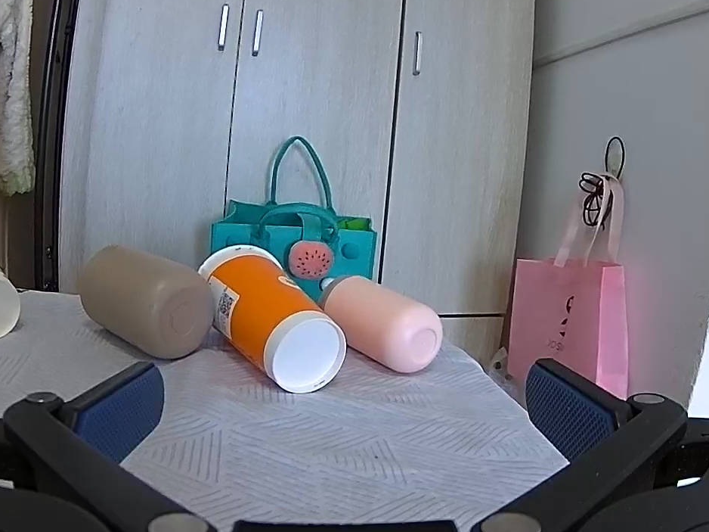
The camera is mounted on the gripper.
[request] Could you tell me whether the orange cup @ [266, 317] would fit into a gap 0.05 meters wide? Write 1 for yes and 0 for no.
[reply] 0
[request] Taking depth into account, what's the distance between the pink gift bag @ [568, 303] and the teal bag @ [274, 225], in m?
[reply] 0.561 meters
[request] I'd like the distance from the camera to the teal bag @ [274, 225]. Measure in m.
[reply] 0.981 meters
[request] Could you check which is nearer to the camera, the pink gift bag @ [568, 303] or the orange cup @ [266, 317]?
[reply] The orange cup
